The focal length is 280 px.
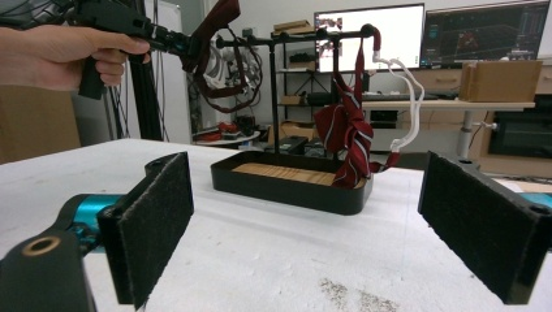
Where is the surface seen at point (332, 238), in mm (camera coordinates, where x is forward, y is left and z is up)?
(252, -50, -74)

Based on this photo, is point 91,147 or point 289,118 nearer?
point 91,147

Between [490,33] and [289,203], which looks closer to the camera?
[289,203]

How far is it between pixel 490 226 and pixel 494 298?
0.157m

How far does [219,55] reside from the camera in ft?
9.549

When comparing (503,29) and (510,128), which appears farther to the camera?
(510,128)

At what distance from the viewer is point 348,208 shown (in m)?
0.290

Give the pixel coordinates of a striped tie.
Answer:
(349, 139)

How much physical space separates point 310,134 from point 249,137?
0.797 meters

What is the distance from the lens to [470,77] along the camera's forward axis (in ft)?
4.268

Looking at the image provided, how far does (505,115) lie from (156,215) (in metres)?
2.615

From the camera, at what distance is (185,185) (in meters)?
0.093

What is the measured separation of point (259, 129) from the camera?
340.1 cm

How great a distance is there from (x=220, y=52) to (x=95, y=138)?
145.4cm

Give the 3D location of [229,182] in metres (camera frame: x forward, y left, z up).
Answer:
(0.353, 0.057, -0.034)

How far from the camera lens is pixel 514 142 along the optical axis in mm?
2055

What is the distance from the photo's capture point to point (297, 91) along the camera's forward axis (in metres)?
3.406

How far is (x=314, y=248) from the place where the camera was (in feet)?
0.782
